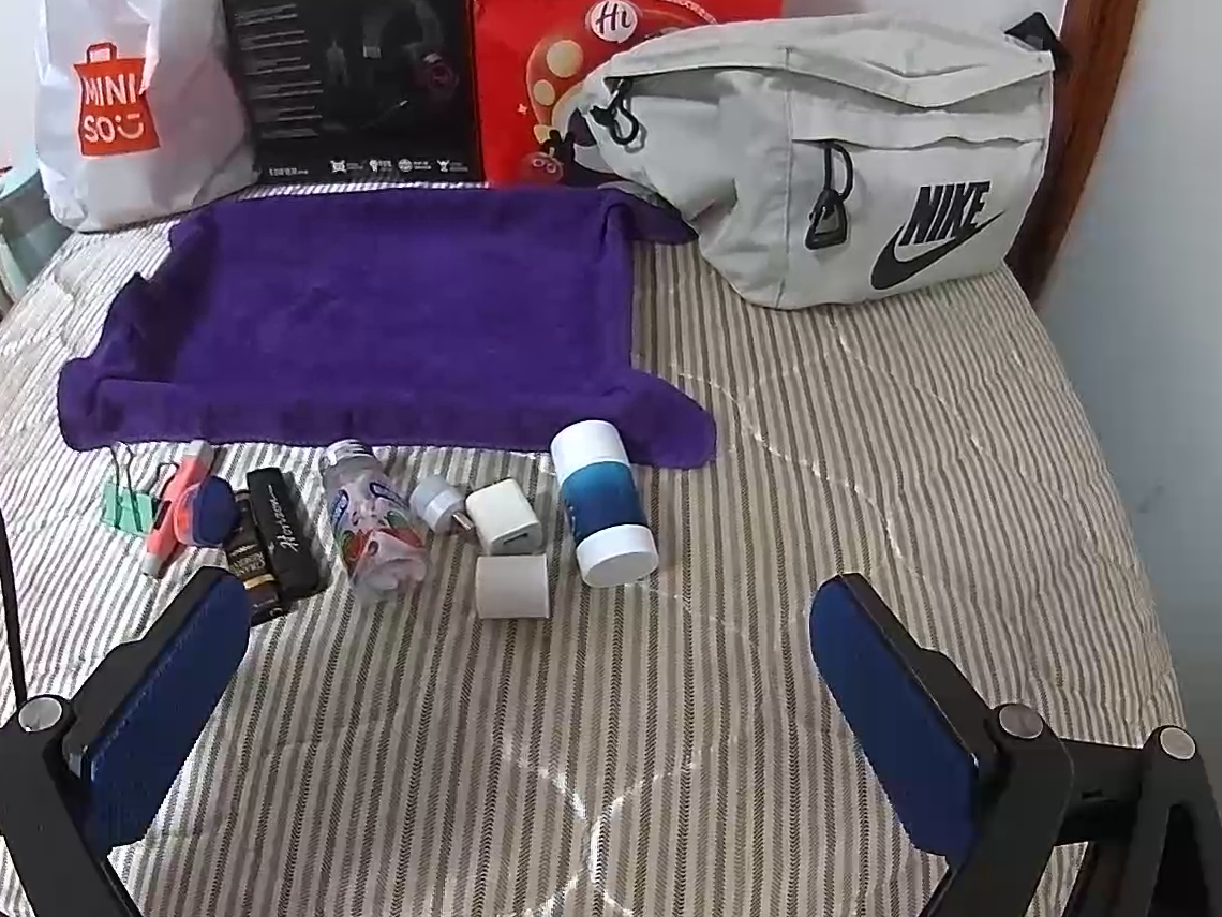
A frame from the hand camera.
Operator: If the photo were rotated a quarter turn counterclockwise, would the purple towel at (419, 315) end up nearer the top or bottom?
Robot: bottom
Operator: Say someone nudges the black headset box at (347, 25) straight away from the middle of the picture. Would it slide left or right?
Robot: left
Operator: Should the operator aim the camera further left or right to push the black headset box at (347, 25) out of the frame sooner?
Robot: right
